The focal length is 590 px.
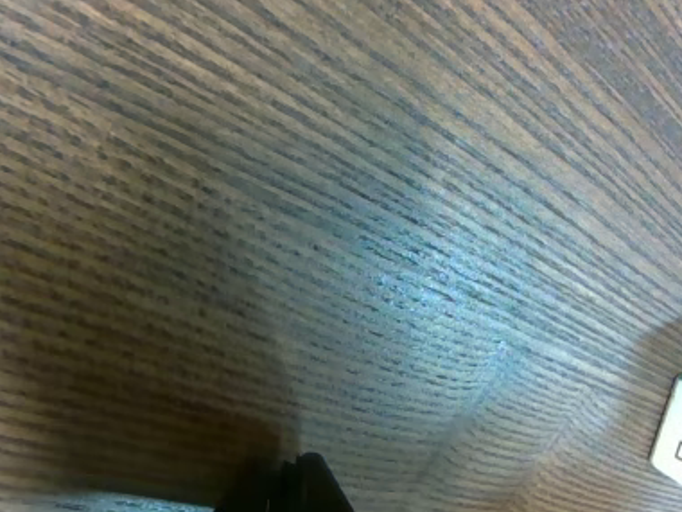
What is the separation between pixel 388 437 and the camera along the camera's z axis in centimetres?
10.9

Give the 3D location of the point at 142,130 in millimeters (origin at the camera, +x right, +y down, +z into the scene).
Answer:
(-23, -15, 66)

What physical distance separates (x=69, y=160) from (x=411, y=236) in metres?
0.053

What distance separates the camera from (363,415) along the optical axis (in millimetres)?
104

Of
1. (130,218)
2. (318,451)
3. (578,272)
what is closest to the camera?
(130,218)

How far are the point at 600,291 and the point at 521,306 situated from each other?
0.024 metres

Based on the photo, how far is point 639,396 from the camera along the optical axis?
15.8 cm

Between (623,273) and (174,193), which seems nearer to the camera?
(174,193)

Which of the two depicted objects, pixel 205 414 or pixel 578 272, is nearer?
pixel 205 414

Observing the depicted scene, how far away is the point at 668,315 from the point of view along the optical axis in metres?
0.149

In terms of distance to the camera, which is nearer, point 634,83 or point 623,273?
point 634,83

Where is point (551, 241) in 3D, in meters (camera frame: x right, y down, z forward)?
(0.039, -0.003, 0.114)

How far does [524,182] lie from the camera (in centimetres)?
10.4

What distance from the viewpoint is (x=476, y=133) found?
9.4cm

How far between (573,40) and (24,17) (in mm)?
81

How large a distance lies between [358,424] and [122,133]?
6.5 centimetres

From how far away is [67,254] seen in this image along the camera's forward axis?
0.217ft

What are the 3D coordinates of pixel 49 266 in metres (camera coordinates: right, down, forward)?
(-0.034, 0.001, 0.066)

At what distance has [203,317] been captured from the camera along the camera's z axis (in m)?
0.079

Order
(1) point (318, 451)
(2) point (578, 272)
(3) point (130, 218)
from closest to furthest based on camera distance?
(3) point (130, 218) → (1) point (318, 451) → (2) point (578, 272)

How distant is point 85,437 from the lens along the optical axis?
0.076 metres

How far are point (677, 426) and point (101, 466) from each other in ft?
0.504

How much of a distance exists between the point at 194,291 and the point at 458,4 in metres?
0.054
